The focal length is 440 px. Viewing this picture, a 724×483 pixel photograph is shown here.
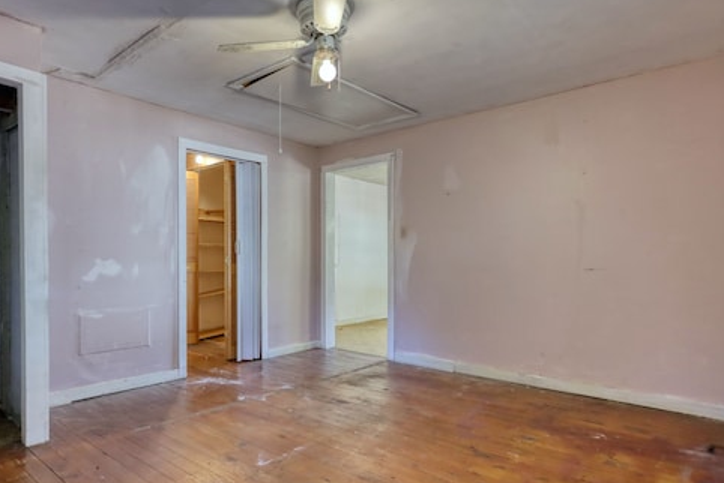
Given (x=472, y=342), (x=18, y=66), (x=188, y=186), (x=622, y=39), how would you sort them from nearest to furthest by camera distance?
1. (x=18, y=66)
2. (x=622, y=39)
3. (x=472, y=342)
4. (x=188, y=186)

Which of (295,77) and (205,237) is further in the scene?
(205,237)

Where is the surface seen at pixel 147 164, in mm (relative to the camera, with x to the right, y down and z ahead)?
(-1914, -683, 3801)

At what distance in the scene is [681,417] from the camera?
10.4 feet

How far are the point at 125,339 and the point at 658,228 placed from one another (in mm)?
4322

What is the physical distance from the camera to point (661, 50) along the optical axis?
3.12m

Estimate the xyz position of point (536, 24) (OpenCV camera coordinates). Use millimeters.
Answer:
(1006, -1256, 2705)

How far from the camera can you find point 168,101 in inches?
150

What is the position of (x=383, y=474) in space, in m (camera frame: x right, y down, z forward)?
(0.11, 1.22, 2.22)

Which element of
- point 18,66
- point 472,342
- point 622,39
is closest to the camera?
point 18,66

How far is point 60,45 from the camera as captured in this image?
276cm

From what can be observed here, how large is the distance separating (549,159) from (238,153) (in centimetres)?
299

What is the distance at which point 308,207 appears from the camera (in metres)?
5.41

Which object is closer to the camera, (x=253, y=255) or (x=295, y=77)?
(x=295, y=77)

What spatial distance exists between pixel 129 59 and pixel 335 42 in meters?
1.54

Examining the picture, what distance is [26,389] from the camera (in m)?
2.38

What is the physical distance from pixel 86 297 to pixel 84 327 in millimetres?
241

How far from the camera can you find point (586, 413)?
326cm

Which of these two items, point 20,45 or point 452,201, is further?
point 452,201

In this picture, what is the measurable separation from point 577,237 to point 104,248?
154 inches

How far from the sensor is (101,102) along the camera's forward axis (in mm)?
3512

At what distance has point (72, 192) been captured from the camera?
330 cm

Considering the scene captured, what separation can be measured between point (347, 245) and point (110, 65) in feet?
16.5
